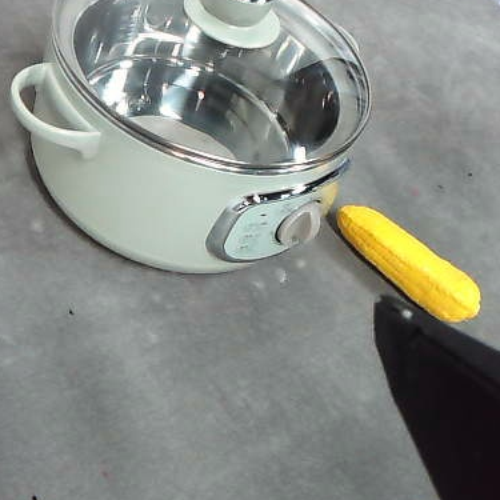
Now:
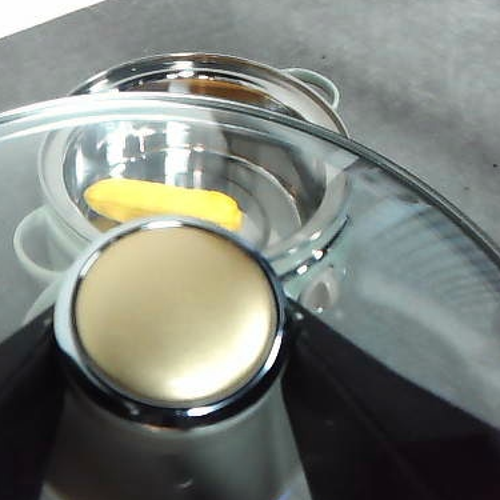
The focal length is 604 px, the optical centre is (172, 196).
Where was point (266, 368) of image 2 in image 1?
moved
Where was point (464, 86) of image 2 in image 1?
[457, 98]
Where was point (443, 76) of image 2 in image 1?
[440, 84]
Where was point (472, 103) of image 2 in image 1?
[461, 115]
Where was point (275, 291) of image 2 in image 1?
moved
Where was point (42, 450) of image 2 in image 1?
on the gripper
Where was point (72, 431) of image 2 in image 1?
moved
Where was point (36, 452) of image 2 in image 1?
on the gripper
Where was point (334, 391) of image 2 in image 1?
on the gripper
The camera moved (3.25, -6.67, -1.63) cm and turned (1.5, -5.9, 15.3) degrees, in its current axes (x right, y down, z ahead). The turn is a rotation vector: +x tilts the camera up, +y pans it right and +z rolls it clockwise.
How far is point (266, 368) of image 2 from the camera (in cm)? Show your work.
Same point in image 1: it moved, so can't triangulate
Estimated depth ≈ 10.2 cm
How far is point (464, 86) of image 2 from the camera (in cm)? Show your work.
Same point in image 1: (457, 98)
Lens distortion: small
Without the rotation = (457, 98) rotated by (-1.5, 5.9, -15.3) degrees = (498, 26)
Parallax in y = 26 - 86 = -60 px
Pixels from centre = 26 - 196 = -170 px
Depth = (focal length × move down - pixels from centre × move ahead) / parallax = (604 × (-6.67) - (-170) × (-1.63)) / (-60) = (-4028.68 - 277.1) / (-60) = -4305.78 / (-60) = 71.8 cm
